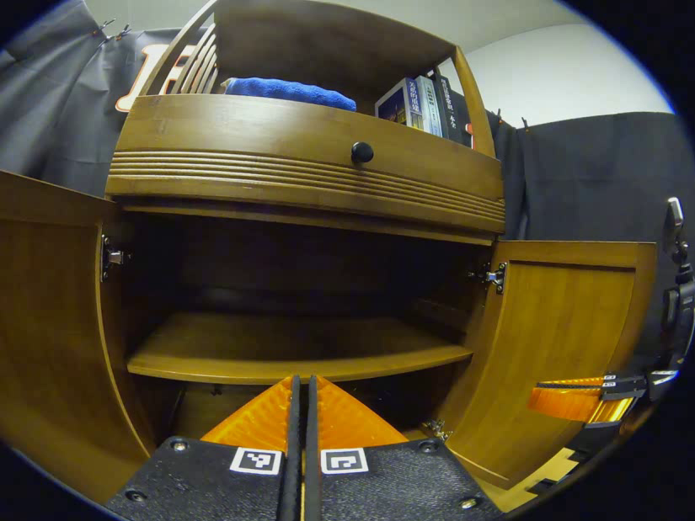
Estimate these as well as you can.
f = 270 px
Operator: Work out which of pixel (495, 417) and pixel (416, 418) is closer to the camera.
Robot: pixel (495, 417)
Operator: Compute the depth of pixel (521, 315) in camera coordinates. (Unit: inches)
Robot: 12.4 inches
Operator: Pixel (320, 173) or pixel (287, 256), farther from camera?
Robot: pixel (287, 256)
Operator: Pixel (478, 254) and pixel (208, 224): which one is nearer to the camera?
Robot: pixel (478, 254)
